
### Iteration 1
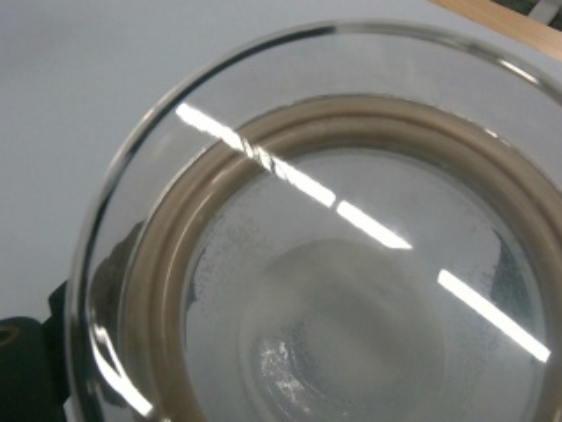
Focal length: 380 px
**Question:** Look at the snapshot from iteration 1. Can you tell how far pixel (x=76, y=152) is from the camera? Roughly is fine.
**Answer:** 9 in


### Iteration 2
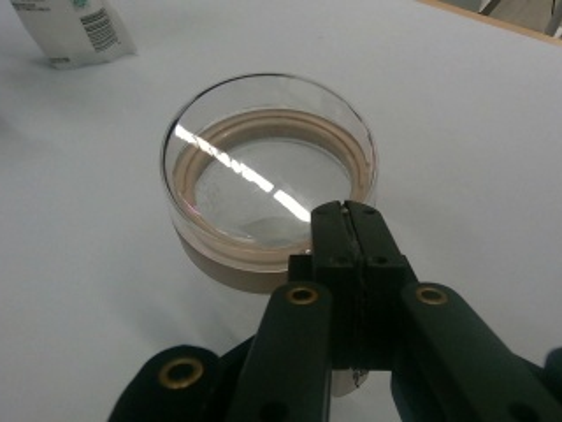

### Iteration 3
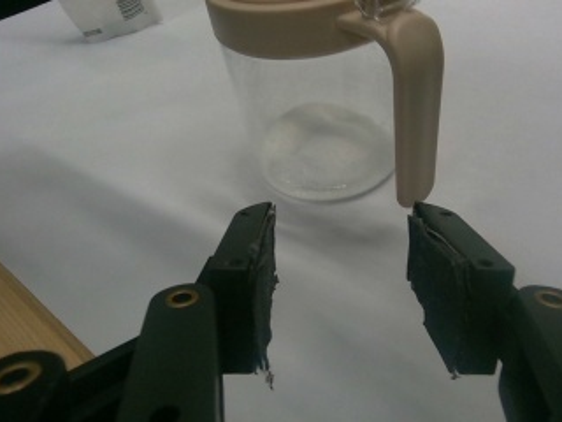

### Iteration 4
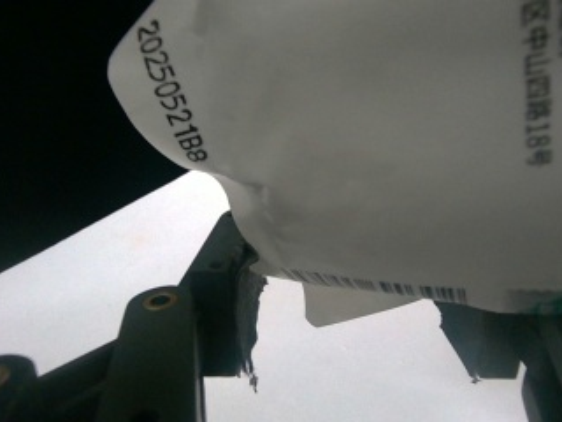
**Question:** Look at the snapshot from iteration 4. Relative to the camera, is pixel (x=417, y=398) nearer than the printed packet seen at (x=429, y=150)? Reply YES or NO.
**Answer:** NO


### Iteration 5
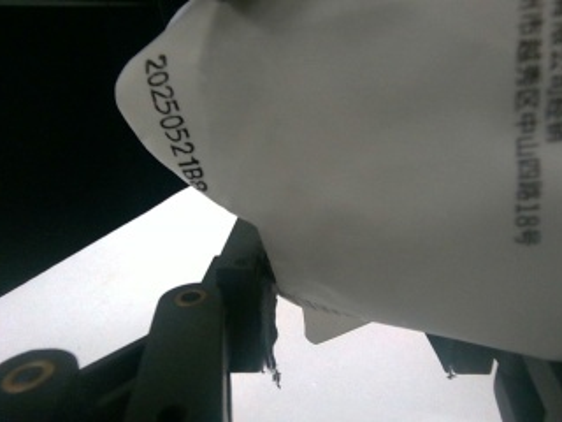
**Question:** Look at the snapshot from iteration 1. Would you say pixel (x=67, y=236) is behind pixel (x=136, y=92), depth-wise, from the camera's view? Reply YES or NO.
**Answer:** NO

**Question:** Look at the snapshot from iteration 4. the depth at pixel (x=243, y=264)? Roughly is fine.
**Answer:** 3 in

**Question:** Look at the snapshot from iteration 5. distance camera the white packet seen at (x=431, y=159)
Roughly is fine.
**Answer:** 2 in

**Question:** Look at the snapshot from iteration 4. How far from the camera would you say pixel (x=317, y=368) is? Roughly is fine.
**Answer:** 8 in

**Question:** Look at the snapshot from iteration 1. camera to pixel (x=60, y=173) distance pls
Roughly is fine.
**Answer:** 9 in

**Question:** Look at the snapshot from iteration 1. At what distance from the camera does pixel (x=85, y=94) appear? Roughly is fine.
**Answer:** 9 in

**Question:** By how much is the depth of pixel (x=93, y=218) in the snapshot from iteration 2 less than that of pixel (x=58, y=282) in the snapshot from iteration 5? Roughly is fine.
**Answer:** 5 in

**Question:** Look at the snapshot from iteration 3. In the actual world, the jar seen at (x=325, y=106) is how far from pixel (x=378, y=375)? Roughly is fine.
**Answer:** 4 in

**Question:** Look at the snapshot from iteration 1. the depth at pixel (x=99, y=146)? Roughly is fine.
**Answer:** 9 in

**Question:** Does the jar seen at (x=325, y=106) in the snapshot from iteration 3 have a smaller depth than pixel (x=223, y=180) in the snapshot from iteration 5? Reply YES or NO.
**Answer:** NO

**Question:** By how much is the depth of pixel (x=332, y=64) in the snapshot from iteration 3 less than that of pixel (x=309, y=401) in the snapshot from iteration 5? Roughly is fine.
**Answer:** 3 in

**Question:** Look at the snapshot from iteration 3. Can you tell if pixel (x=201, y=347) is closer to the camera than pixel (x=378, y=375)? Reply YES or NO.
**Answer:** YES

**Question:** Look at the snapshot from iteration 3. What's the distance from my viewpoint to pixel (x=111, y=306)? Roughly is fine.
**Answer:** 7 in

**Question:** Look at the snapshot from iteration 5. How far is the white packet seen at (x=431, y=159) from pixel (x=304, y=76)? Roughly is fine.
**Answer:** 1 in

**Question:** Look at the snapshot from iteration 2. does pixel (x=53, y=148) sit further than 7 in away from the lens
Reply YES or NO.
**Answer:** YES

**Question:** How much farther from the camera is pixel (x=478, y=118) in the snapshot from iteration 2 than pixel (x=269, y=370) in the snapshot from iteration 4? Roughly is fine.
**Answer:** 4 in

